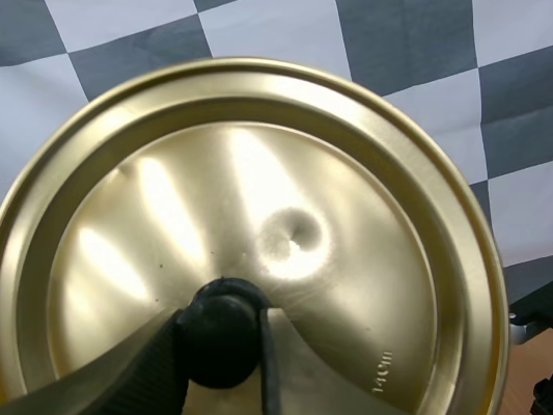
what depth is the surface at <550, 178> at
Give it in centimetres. 57
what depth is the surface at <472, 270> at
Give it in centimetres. 14
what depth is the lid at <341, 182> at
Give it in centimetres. 15
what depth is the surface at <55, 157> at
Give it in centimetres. 15
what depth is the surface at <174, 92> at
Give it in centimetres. 15
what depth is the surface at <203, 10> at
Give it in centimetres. 47
